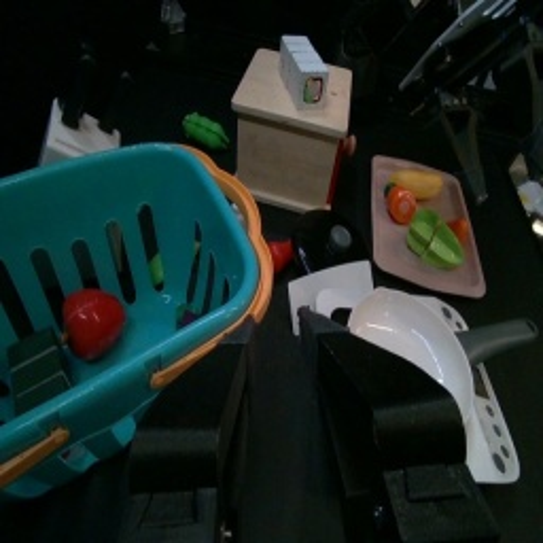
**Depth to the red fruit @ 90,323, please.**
About 31.7 centimeters

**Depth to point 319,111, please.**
About 48.4 centimeters

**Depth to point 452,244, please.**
About 49.8 centimeters

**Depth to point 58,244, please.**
About 31.2 centimeters

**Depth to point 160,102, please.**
About 69.1 centimeters

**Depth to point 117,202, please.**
About 33.3 centimeters

